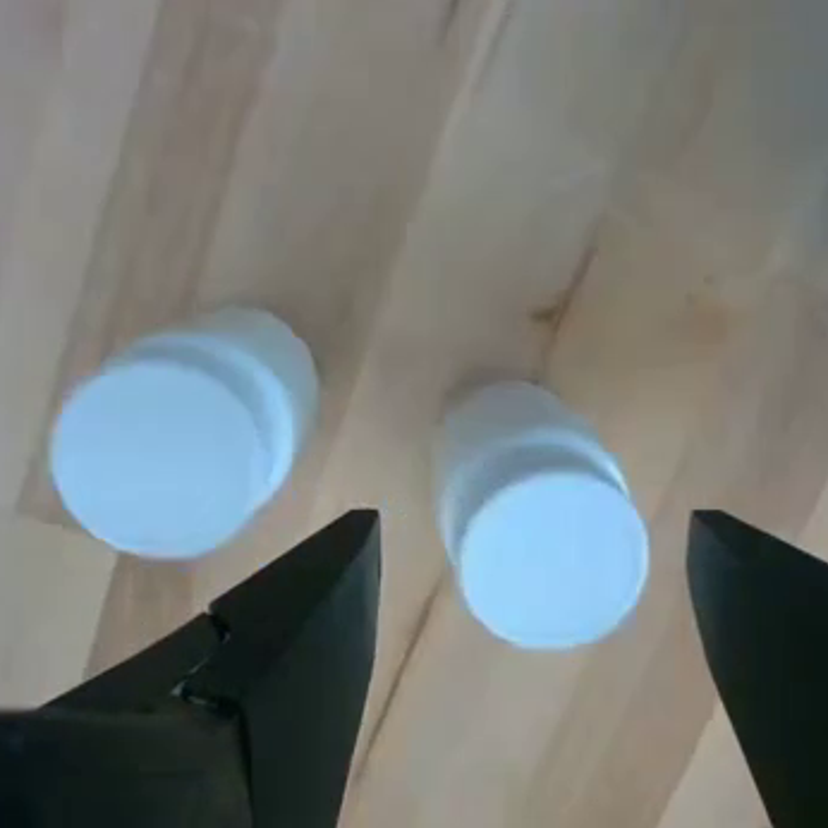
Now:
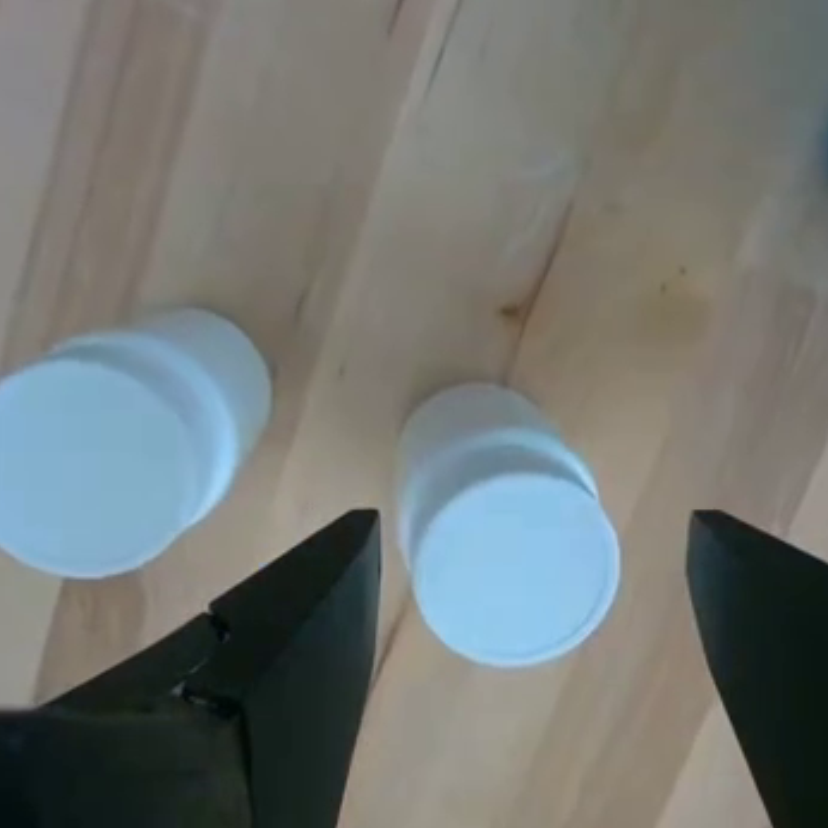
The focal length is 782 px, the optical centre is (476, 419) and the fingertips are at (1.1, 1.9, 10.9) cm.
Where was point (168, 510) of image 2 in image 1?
[235, 496]
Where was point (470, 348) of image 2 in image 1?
[505, 349]
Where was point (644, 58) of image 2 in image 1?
[680, 74]
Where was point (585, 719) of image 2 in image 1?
[607, 701]
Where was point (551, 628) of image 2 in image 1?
[586, 614]
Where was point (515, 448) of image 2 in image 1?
[549, 446]
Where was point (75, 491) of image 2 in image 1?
[153, 479]
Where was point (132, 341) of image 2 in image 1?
[199, 340]
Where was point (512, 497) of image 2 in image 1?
[549, 492]
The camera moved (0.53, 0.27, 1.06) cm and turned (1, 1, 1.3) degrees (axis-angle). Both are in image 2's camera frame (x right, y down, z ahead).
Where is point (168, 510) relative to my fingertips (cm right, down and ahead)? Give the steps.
In image 1: (235, 496)
Lens distortion: small
Without the rotation = (235, 496) rotated by (-1, -1, -1.3) degrees = (221, 516)
Shift in x = 221 - 168 = 53 px
Pixels from centre = 221 - 476 = -255 px
Depth = (focal length · move right - pixels from centre · move ahead) / shift = (782 · 0.53 - (-255) · 1.06) / 53 = (414.46 - (-270.3)) / 53 = 684.76 / 53 = 12.9 cm
Right of the camera = (x - centre x) · depth / focal length = (168 - 476) · 12.9 / 782 = -5.1 cm
Down from the camera = (y - centre y) · depth / focal length = (510 - 419) · 12.9 / 782 = 1.5 cm
From the fingertips = (right, down, depth) - fingertips = (-5.1, 1.5, 12.9) - (1.1, 1.9, 10.9) = (-6.2, -0.4, 2.0) cm
Between the fingers? no
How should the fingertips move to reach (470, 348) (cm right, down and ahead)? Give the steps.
In image 1: (505, 349)
Lens distortion: small
Without the rotation = (505, 349) rotated by (-1, -1, -1.3) degrees = (490, 362)
Shift in x = 490 - 470 = 20 px
Pixels from centre = 490 - 476 = 14 px
Depth = (focal length · move right - pixels from centre · move ahead) / shift = (782 · 0.53 - 14 · 1.06) / 20 = (414.46 - 14.84) / 20 = 399.62 / 20 = 20.0 cm
Right of the camera = (x - centre x) · depth / focal length = (470 - 476) · 20.0 / 782 = -0.2 cm
Down from the camera = (y - centre y) · depth / focal length = (348 - 419) · 20.0 / 782 = -1.8 cm
From the fingertips = (right, down, depth) - fingertips = (-0.2, -1.8, 20.0) - (1.1, 1.9, 10.9) = (-1.3, -3.7, 9.1) cm
Between the fingers? no
